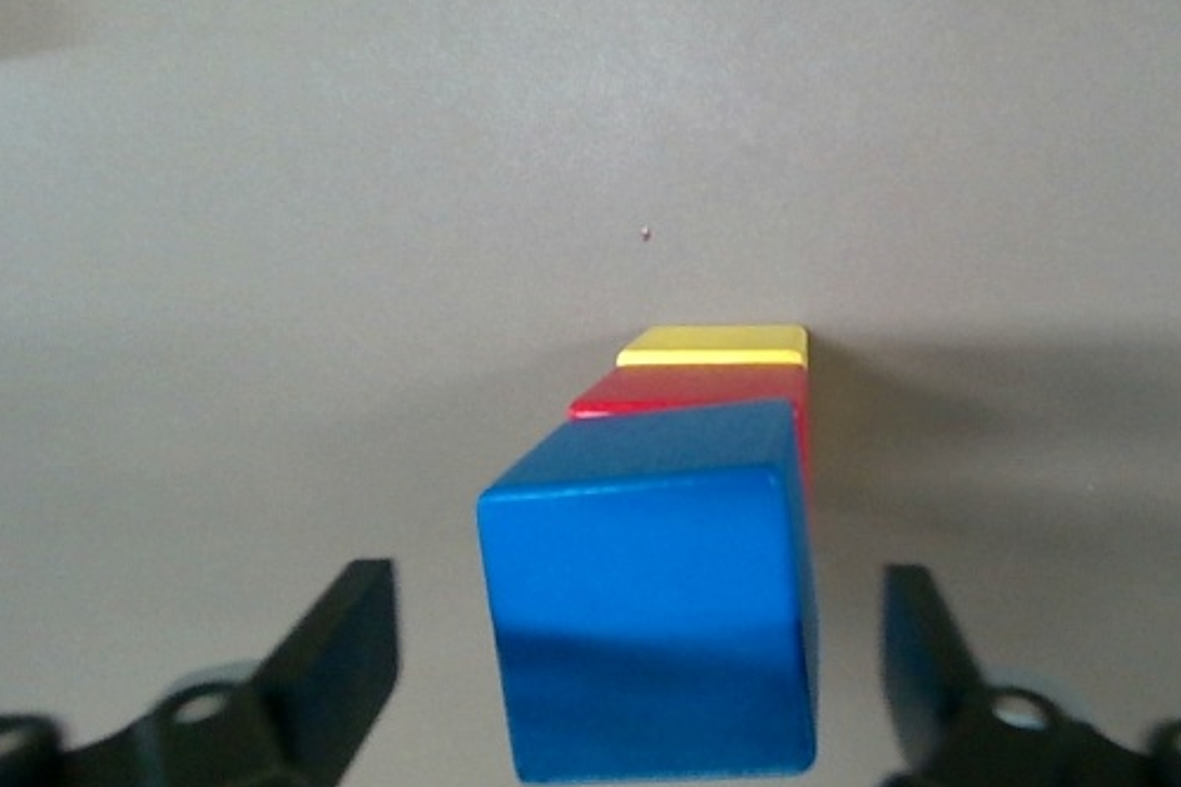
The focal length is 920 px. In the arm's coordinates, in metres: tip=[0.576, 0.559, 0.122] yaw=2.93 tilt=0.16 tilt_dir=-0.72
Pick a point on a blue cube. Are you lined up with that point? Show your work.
Blue cube: pixel (650, 606)
Going straight down, the gripper lands at: (649, 596)
Offset right in the image ≈ 0.006 m
Offset up in the image ≈ 0.010 m
Image right, in the arm's axes = (cos(yaw), sin(yaw)) = (cos(2.93), sin(2.93)) = (-0.978, 0.210)
Image up, in the arm's axes = (-sin(yaw), cos(yaw)) = (-0.210, -0.978)
Move = offset right · image right + offset up · image up = 0.006 · (-0.978, 0.210) + 0.010 · (-0.210, -0.978) = (-0.008, -0.009) m
Goal = tip + move = (0.576, 0.559) + (-0.008, -0.009) = (0.568, 0.550) m
Length of the move = √((-0.008)² + (-0.009)²) = 0.012 m
Lined up (within 0.02 m)? 0.012 < 0.02, so yes
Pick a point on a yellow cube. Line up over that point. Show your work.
Yellow cube: pixel (709, 343)
Going straight down, the gripper lands at: (649, 596)
Offset right in the image ≈ 0.000 m
Offset up in the image ≈ 0.035 m
Image right, in the arm's axes = (cos(yaw), sin(yaw)) = (cos(2.93), sin(2.93)) = (-0.978, 0.210)
Image up, in the arm's axes = (-sin(yaw), cos(yaw)) = (-0.210, -0.978)
Move = offset right · image right + offset up · image up = 0.000 · (-0.978, 0.210) + 0.035 · (-0.210, -0.978) = (-0.007, -0.034) m
Goal = tip + move = (0.576, 0.559) + (-0.007, -0.034) = (0.569, 0.525) m
Length of the move = √((-0.007)² + (-0.034)²) = 0.035 m
Lined up to begin with (within 0.02 m)? 0.035 ≥ 0.02, so no
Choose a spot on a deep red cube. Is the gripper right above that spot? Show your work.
Deep red cube: pixel (669, 393)
Going straight down, the gripper lands at: (649, 596)
Offset right in the image ≈ -0.002 m
Offset up in the image ≈ 0.031 m
Image right, in the arm's axes = (cos(yaw), sin(yaw)) = (cos(2.93), sin(2.93)) = (-0.978, 0.210)
Image up, in the arm's axes = (-sin(yaw), cos(yaw)) = (-0.210, -0.978)
Move = offset right · image right + offset up · image up = -0.002 · (-0.978, 0.210) + 0.031 · (-0.210, -0.978) = (-0.005, -0.031) m
Goal = tip + move = (0.576, 0.559) + (-0.005, -0.031) = (0.571, 0.528) m
Length of the move = √((-0.005)² + (-0.031)²) = 0.031 m
Lined up (within 0.02 m)? 0.031 ≥ 0.02, so no
